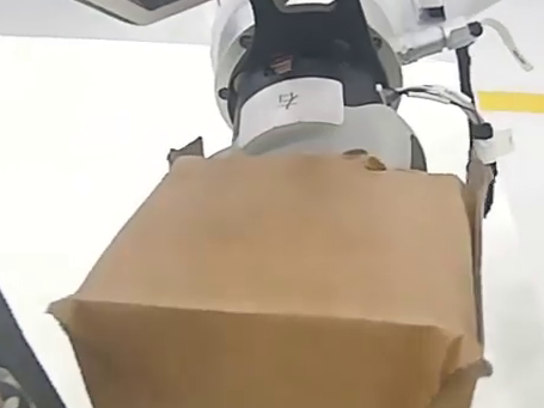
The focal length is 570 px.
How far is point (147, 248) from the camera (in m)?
0.114
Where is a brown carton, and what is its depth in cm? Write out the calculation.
Location: (279, 353)
Opposite edges: (80, 368), (473, 385)
Apparent span = sqrt((473 - 80)**2 + (385 - 368)**2) = 393 px
Actual span ~ 7.3 cm
Distance = focal length * actual span / apparent span = 570 * 7.3 / 393 = 10.6 cm
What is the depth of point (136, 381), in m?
0.109
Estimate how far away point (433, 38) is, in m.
0.228
